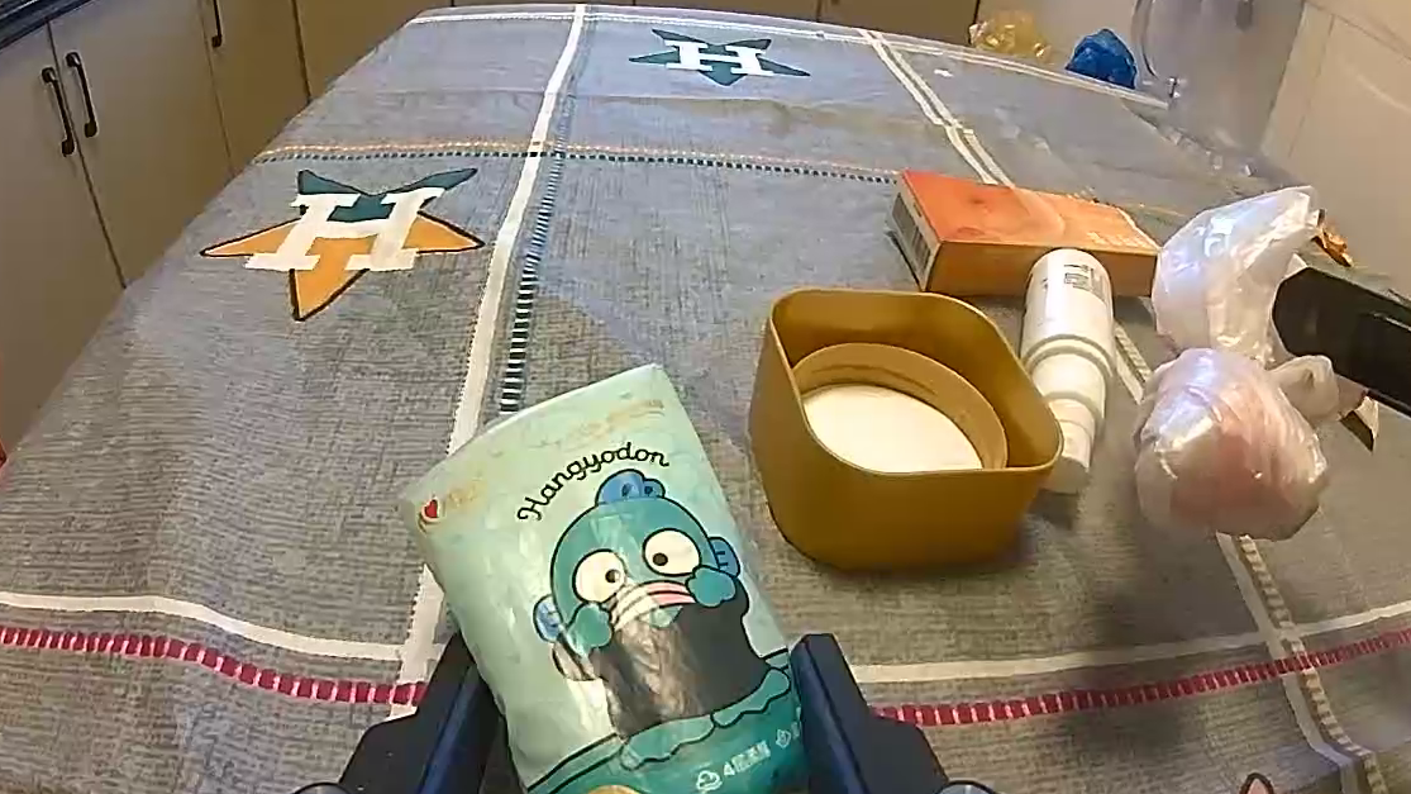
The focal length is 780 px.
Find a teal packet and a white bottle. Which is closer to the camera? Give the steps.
Teal packet: at (582, 545), depth: about 11.3 cm
White bottle: at (1067, 327), depth: about 19.4 cm
Comparison: 11.3 < 19.4
Answer: teal packet
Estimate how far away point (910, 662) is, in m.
0.147
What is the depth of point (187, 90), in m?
1.034
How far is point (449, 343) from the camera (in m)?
0.212
